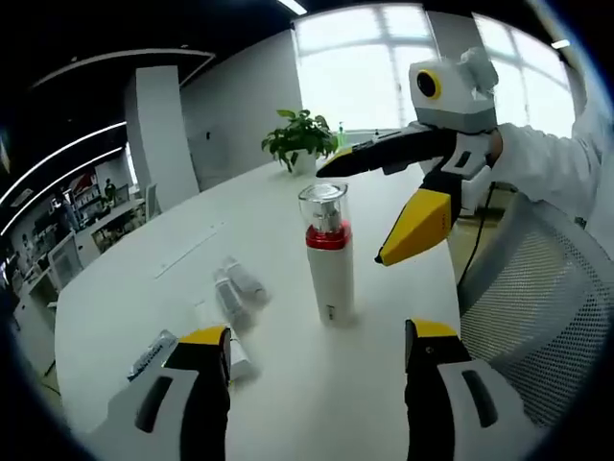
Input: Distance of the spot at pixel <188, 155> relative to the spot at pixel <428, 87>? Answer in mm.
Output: 3344 mm or so.
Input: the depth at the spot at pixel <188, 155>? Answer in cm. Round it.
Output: 258 cm from the camera.
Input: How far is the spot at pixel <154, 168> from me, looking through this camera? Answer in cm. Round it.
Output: 210 cm, roughly.
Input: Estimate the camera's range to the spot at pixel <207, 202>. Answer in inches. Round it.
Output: Roughly 34 in from the viewpoint.
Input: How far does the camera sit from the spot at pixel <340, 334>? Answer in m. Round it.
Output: That's 0.22 m.
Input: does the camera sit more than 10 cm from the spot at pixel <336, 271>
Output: yes
